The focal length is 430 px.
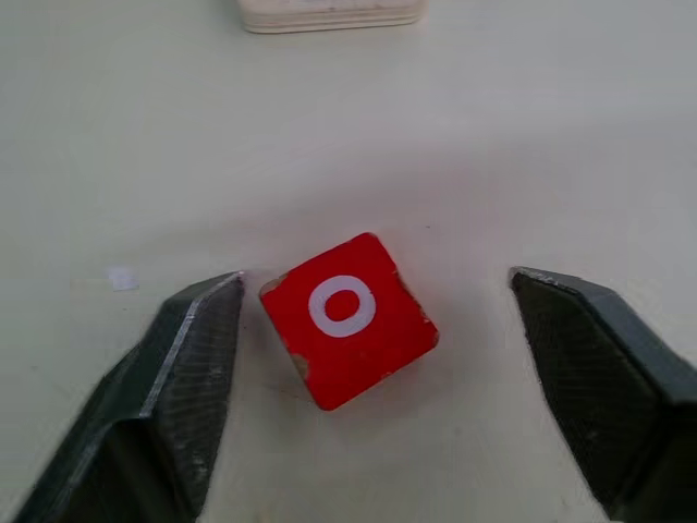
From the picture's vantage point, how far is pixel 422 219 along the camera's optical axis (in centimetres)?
11.5

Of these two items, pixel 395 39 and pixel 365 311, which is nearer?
pixel 365 311

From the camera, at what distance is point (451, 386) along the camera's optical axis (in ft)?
0.326

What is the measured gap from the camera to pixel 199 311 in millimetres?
75

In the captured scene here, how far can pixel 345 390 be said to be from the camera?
0.092 meters

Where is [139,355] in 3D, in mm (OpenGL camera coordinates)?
(-32, -15, -66)

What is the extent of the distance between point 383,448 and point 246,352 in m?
0.038

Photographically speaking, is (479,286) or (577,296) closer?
(577,296)

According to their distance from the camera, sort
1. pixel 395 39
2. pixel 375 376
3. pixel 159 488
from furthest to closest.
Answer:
pixel 395 39 → pixel 375 376 → pixel 159 488

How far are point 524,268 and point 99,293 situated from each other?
0.329 feet

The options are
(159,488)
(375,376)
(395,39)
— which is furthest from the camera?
(395,39)

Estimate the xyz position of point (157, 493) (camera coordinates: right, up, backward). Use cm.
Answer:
(-2.7, -3.4, -6.2)

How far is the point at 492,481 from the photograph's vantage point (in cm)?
8.9

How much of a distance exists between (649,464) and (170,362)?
0.232 ft

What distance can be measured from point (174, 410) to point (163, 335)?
1.2cm

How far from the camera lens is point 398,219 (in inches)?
4.53

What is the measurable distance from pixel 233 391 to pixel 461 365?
0.174 ft

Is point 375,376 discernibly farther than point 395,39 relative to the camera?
No

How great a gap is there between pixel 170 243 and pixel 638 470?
104 millimetres

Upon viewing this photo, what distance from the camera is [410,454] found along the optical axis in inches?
3.70

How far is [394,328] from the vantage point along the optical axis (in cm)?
9.6

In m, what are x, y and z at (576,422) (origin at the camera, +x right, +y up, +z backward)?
(0.041, -0.028, -0.075)

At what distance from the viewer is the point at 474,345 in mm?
103
